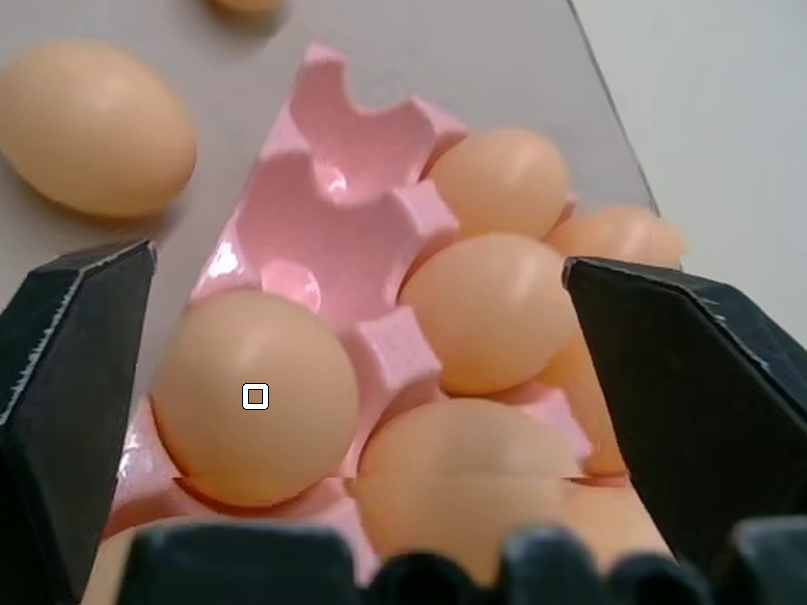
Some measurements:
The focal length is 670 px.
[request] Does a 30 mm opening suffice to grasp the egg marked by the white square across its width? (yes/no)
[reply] no
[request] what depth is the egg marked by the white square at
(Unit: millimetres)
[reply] 121
